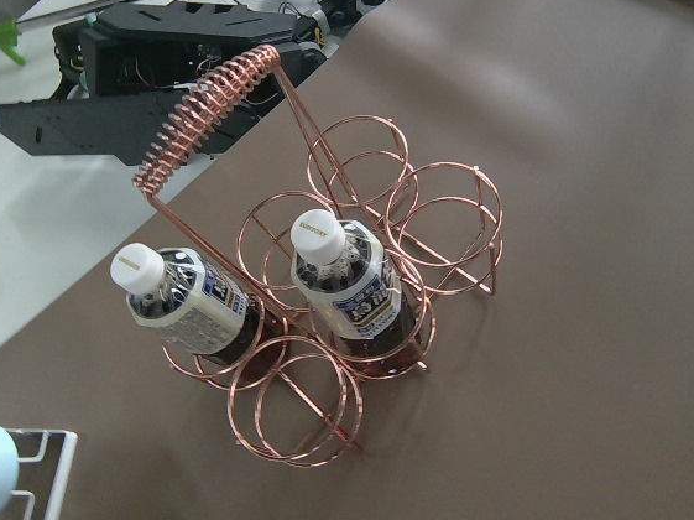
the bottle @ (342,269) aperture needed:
5.7 cm
